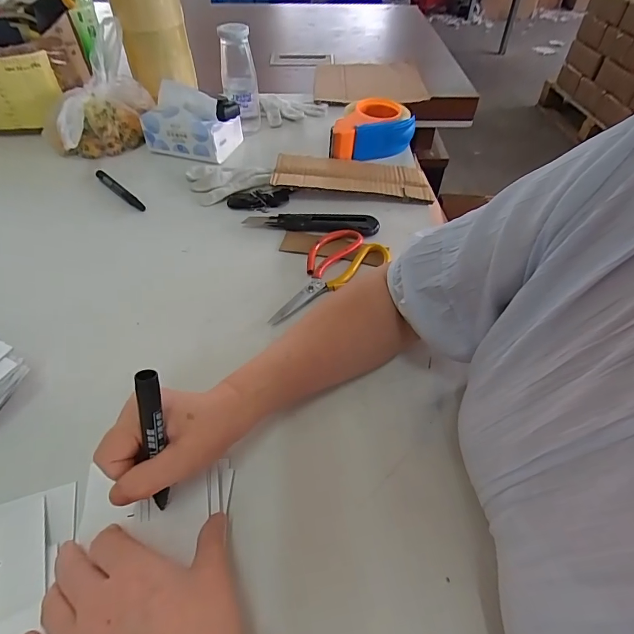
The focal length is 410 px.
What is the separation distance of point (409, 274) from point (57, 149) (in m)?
0.671

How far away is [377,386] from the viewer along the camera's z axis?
1.350 ft

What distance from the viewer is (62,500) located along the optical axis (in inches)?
13.32

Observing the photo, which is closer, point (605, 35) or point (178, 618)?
point (178, 618)

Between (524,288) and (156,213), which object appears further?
(156,213)

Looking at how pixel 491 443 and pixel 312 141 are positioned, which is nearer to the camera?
pixel 491 443

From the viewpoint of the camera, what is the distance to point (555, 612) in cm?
21.7

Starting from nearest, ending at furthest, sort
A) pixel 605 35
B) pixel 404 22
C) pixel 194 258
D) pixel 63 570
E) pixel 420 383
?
pixel 63 570
pixel 420 383
pixel 194 258
pixel 404 22
pixel 605 35

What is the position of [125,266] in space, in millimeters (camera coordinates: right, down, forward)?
(-246, -65, 524)

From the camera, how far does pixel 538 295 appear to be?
0.893 feet

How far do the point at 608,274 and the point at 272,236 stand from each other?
1.360ft

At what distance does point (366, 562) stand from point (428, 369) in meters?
0.188

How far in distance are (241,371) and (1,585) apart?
22.0 cm

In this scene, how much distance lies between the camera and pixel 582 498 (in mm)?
221

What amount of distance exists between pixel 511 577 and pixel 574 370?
136 millimetres

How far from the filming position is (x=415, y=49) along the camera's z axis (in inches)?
49.83

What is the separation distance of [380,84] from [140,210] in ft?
2.384

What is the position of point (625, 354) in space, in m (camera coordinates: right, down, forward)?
(0.161, 0.020, 0.214)

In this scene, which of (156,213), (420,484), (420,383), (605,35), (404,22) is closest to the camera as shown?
(420,484)

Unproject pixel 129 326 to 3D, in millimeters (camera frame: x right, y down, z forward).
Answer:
(-211, 10, 458)

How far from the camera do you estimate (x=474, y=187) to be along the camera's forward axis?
226.0 centimetres

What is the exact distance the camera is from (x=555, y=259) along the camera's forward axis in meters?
0.258

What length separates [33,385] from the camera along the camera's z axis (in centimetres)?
40.6
